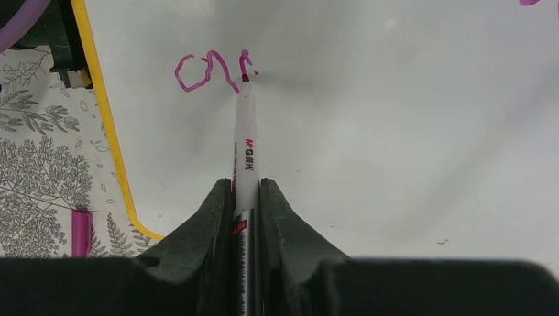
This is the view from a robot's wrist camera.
When the surface at (x=341, y=95) and the surface at (x=43, y=96) are compared by camera distance, the farther is the surface at (x=43, y=96).
Looking at the surface at (x=73, y=78) and the surface at (x=382, y=5), what sits nearer the lens is the surface at (x=382, y=5).
Of the surface at (x=396, y=2) and the surface at (x=421, y=181), the camera is closer to the surface at (x=396, y=2).
From the viewpoint of this photo, the surface at (x=323, y=108) is 19.2 centimetres away.
